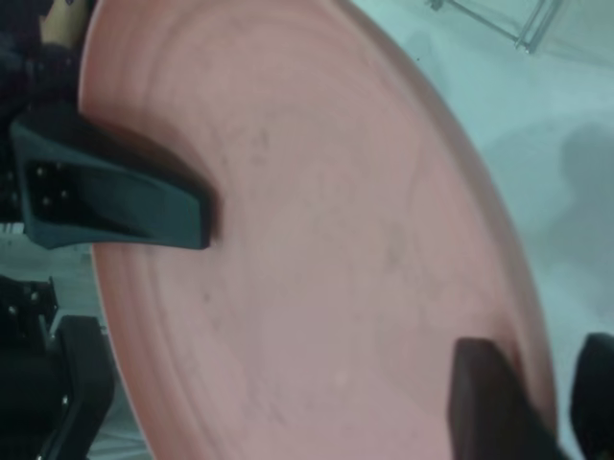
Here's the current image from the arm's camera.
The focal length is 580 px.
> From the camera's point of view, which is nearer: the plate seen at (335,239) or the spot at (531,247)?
the plate seen at (335,239)
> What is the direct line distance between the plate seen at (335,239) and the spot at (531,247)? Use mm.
about 172 mm
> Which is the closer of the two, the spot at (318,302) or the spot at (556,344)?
the spot at (318,302)
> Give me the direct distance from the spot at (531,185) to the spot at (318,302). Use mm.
about 179 mm
